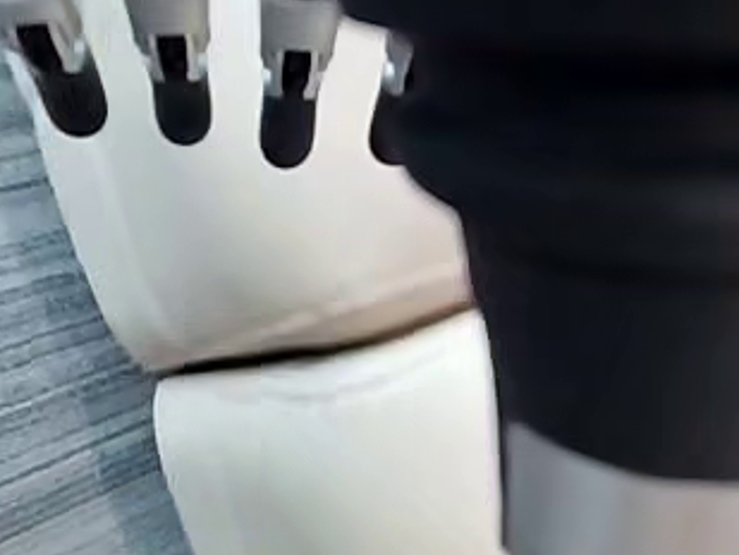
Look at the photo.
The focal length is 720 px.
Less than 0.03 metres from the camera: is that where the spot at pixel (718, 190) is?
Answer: No.
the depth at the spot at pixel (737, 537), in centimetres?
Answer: That's 6.2 centimetres.
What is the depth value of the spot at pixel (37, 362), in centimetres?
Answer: Its depth is about 53.1 centimetres.
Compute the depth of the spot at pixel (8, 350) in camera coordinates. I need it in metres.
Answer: About 0.521 metres.
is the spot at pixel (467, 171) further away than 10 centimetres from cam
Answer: No.
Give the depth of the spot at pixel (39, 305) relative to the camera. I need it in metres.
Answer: Somewhere near 0.537 metres.
